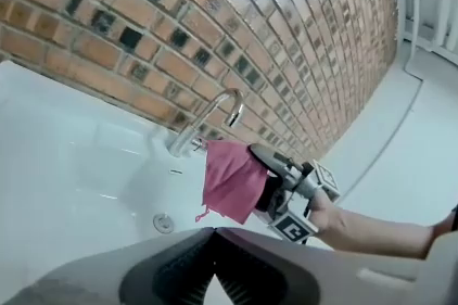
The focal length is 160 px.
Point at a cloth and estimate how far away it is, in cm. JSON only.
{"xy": [232, 180], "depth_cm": 28.0}
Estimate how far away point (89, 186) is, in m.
0.263
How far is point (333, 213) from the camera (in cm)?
22.1
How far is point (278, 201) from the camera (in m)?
0.254
